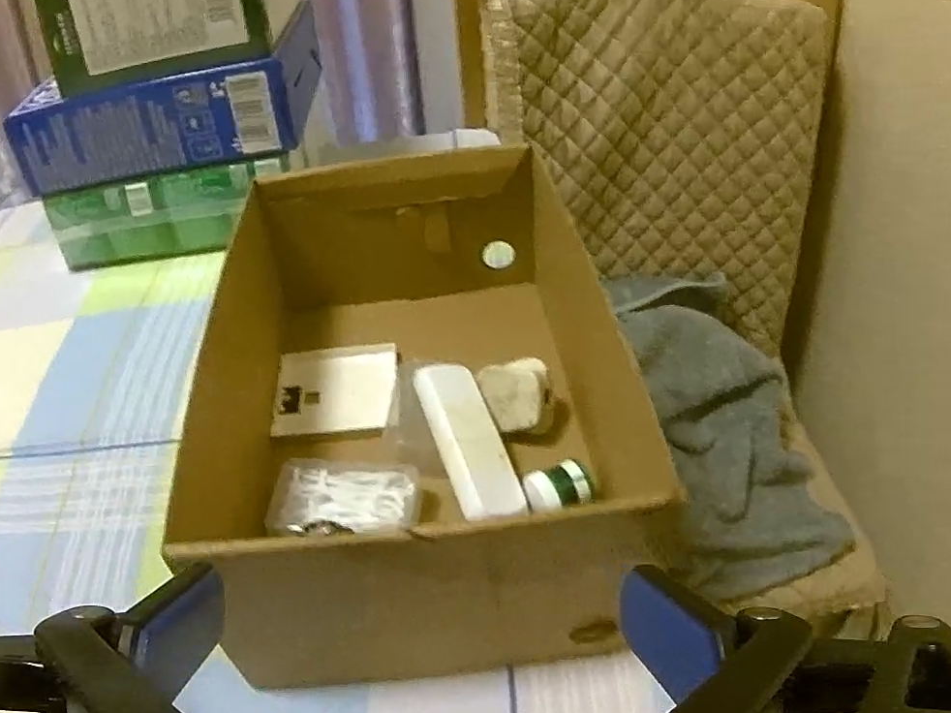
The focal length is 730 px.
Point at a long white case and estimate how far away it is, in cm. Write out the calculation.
Location: (470, 439)
Edge pixels: (437, 454), (498, 430)
Span in the image = √((498 − 437)² + (454 − 430)²) = 66 px
Real span ≈ 4.0 cm
Depth = focal length × real span ÷ span in the image = 730 × 4.0 ÷ 66 = 44.2 cm
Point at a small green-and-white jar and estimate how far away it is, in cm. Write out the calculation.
Location: (562, 484)
Edge pixels: (525, 496), (591, 477)
Span in the image = √((591 − 525)² + (496 − 477)²) = 69 px
Real span ≈ 4.0 cm
Depth = focal length × real span ÷ span in the image = 730 × 4.0 ÷ 69 = 42.3 cm
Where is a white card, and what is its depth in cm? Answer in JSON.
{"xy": [339, 390], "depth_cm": 51.8}
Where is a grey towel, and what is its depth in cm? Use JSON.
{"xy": [717, 400], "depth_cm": 77.9}
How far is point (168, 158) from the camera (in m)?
0.61
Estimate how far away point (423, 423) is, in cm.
45.9
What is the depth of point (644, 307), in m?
0.83
